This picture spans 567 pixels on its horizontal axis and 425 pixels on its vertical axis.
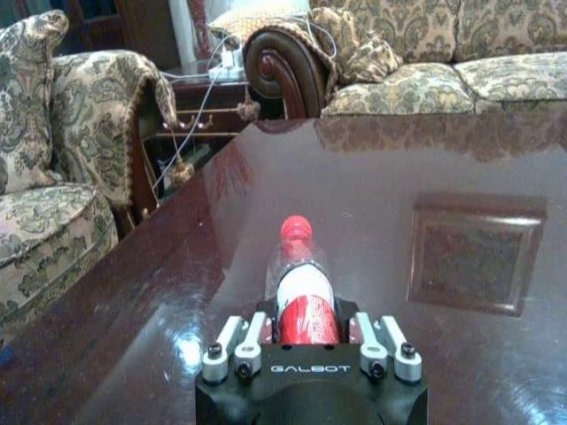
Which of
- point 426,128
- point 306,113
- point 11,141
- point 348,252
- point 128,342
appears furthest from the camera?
point 306,113

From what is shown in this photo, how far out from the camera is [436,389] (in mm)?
213

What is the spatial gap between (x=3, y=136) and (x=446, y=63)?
172.4 centimetres

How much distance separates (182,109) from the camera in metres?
1.452

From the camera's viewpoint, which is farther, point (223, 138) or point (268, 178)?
point (223, 138)

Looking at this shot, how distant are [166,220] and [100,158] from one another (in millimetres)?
524

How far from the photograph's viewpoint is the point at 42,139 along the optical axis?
79.2cm

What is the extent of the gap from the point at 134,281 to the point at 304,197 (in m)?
0.252

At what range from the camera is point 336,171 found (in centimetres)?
51.6

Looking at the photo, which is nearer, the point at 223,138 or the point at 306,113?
the point at 306,113

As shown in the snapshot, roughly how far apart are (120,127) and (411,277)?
824 millimetres

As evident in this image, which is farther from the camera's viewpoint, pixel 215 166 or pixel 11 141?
pixel 11 141

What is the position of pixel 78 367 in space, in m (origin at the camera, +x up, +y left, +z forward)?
(-0.105, 0.195, 0.266)

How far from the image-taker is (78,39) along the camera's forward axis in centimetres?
201.6

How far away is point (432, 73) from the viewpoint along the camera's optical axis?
1.168 m

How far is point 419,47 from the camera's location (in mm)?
1416

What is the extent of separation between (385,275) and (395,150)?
0.305 meters

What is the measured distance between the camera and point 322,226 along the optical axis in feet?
1.290

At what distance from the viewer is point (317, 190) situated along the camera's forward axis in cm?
47.1

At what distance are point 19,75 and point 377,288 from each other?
997 mm

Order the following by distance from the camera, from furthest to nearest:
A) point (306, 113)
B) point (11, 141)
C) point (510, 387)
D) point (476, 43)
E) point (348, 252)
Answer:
point (476, 43) → point (306, 113) → point (11, 141) → point (348, 252) → point (510, 387)

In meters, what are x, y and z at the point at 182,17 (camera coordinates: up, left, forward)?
(1.141, 0.802, 2.183)

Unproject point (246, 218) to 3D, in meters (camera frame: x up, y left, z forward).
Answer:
(-0.002, 0.060, 0.430)
